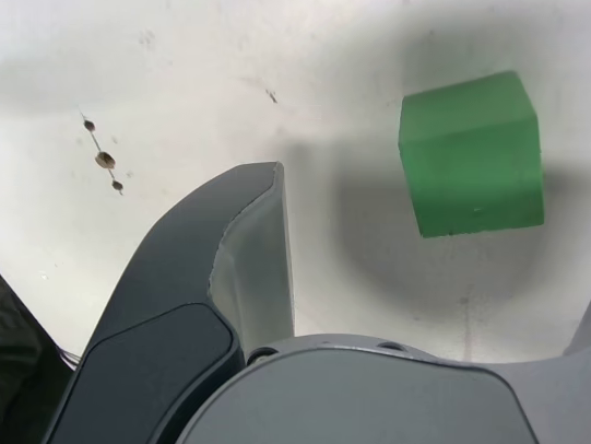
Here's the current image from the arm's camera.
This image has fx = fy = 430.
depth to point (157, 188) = 229 mm.
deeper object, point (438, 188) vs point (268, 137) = Point (268, 137).
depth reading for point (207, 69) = 179 mm.
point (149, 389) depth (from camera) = 63 mm.
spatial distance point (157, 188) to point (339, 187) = 99 mm.
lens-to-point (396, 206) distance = 199 mm.
